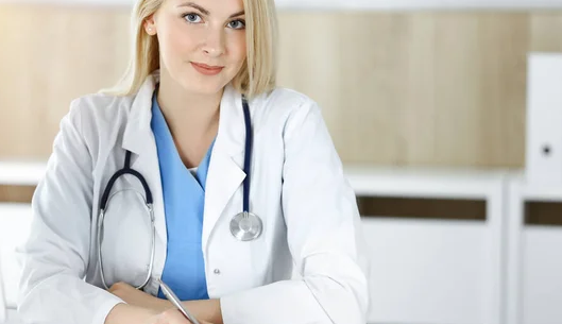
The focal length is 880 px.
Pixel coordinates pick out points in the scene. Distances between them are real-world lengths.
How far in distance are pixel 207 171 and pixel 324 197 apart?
0.23 metres

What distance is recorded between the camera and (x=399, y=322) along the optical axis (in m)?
2.89

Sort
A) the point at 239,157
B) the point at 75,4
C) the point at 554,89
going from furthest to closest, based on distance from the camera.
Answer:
the point at 75,4 → the point at 554,89 → the point at 239,157

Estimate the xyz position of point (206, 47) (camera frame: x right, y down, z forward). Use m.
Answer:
(-0.13, -0.20, 1.53)

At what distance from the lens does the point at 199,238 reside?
5.16 ft

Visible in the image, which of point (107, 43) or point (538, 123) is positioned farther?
point (107, 43)

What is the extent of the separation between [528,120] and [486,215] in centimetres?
56

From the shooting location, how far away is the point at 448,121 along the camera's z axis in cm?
318

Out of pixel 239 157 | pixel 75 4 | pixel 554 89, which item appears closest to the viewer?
pixel 239 157

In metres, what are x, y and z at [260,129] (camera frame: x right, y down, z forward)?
(-0.04, -0.06, 1.63)

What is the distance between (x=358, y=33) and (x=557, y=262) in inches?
42.3

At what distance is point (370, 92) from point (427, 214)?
0.50 meters

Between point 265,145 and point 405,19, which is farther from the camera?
point 405,19

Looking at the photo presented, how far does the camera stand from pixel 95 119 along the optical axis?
1.64m

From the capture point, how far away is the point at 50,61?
3.41 m

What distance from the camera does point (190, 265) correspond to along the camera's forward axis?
1574 millimetres

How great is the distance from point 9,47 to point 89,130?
6.58 feet

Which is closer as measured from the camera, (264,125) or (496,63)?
(264,125)

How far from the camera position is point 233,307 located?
1.37 meters

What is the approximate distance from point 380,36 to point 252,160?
170 cm

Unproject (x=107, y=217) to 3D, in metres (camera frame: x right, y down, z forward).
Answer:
(-0.31, 0.10, 1.58)

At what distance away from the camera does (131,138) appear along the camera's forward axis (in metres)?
1.61

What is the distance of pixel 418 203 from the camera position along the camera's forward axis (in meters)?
3.28
